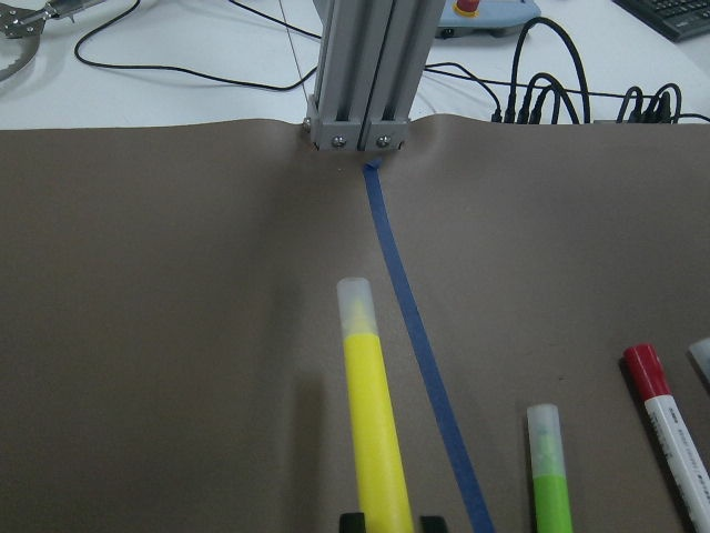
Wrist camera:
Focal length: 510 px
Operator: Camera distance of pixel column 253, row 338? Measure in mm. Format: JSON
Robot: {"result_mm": 267}
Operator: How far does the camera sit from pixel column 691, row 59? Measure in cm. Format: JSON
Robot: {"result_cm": 78}
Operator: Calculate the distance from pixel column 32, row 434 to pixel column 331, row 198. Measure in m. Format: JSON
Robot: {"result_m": 0.20}
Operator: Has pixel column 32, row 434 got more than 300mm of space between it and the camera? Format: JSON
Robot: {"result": false}
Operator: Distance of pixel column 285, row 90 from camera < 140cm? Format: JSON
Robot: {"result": true}
